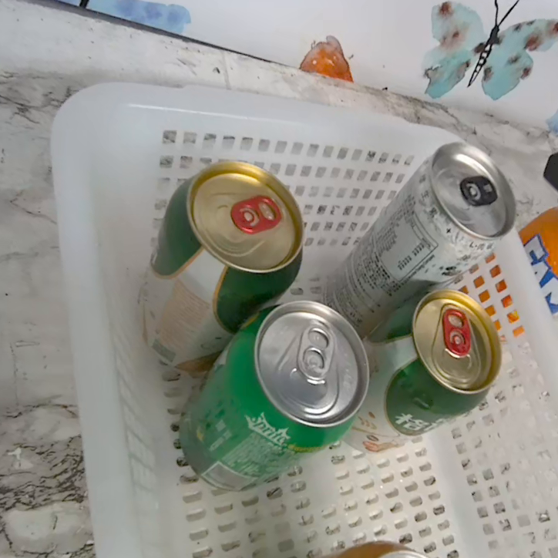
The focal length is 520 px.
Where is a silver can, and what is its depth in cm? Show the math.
Location: (448, 217)
Edge pixels: (384, 208), (455, 276)
Span in the image = sqrt((455 - 384)^2 + (276 - 208)^2) = 98 px
True span ≈ 5.1 cm
Distance = focal length * true span / span in the image = 520 * 5.1 / 98 = 27.1 cm
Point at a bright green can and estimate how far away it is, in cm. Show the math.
Location: (278, 401)
Edge pixels: (218, 356), (332, 443)
Span in the image = sqrt((332 - 218)^2 + (443 - 356)^2) = 143 px
True span ≈ 6.0 cm
Distance = focal length * true span / span in the image = 520 * 6.0 / 143 = 21.8 cm
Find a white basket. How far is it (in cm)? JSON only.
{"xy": [499, 493], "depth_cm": 34.4}
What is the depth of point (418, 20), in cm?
47.6
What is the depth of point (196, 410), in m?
0.257
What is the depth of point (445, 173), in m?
0.260
